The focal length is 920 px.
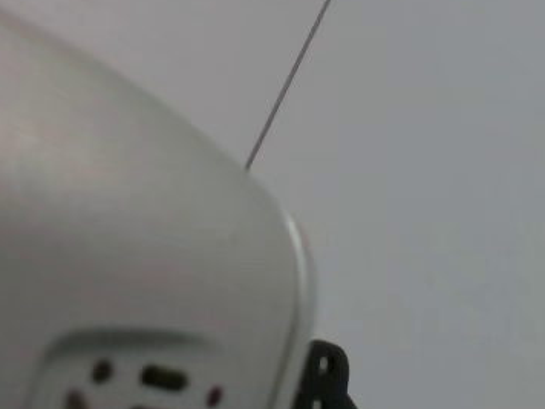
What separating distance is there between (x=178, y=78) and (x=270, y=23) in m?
0.069

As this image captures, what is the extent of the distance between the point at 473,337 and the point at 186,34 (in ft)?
0.846

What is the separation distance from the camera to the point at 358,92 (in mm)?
518

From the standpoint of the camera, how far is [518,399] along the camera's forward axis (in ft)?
1.505

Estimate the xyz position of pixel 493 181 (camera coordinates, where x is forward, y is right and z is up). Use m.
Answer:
(0.478, 0.111, 0.012)

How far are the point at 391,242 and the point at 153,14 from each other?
8.84 inches

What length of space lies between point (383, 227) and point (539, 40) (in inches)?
4.80

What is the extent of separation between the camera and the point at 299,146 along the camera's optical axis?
0.531 metres

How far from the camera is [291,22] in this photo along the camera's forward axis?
550mm

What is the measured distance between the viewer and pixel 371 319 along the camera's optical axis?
1.625ft

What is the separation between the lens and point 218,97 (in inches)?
22.24

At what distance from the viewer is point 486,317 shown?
470mm

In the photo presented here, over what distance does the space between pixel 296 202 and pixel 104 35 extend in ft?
0.618

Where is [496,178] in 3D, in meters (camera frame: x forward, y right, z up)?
(0.477, 0.112, 0.013)

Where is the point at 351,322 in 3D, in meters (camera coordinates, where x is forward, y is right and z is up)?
(0.500, 0.042, -0.063)

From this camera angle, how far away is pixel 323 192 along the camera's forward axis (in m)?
0.519

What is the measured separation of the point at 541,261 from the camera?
46.3 centimetres

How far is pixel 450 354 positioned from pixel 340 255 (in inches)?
3.08
